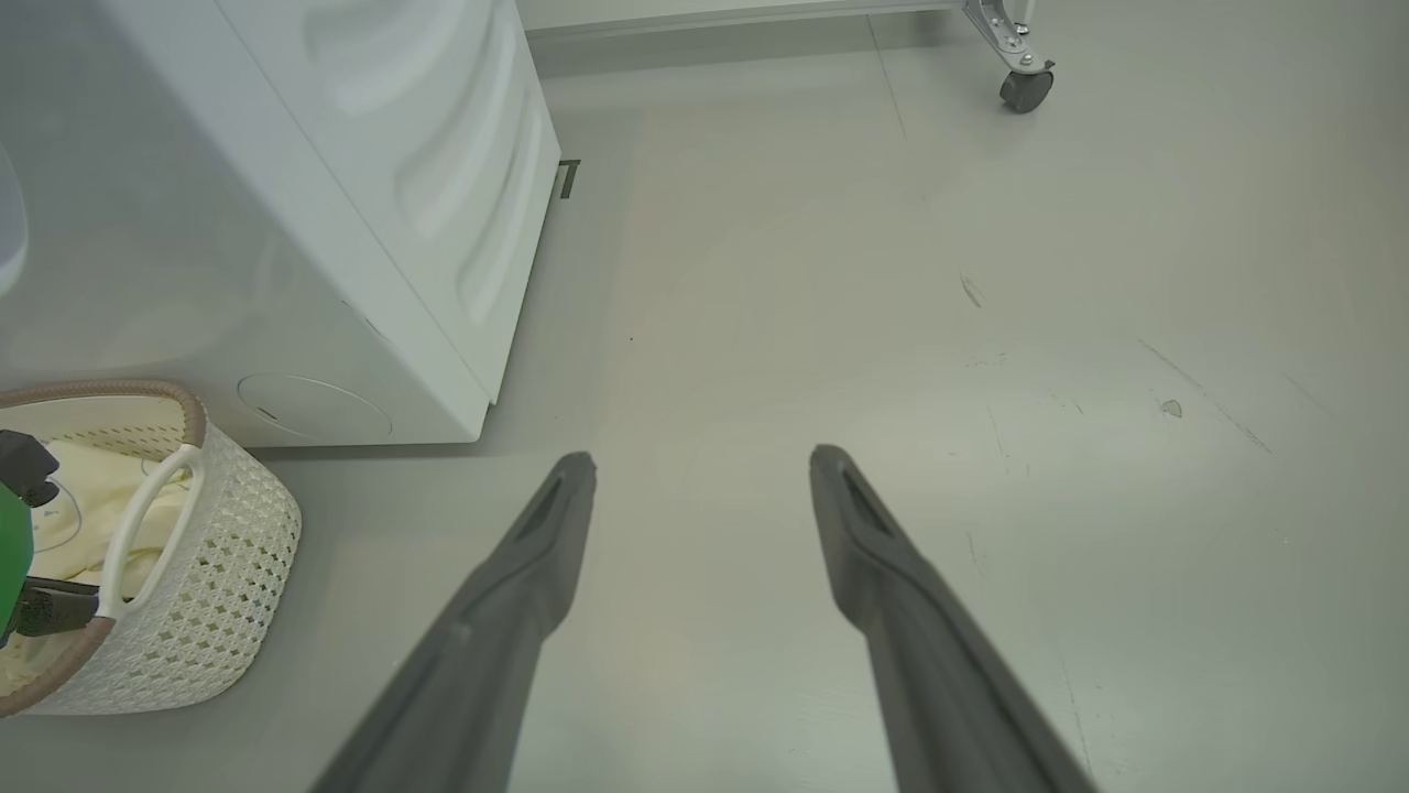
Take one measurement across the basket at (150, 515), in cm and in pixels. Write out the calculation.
Actual span ≈ 22.8 cm
Endpoints: (150, 381), (150, 709)
Apparent span = 709 − 381 = 328 px
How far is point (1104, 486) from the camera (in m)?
0.436
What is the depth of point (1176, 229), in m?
0.585
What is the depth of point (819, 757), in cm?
34.7
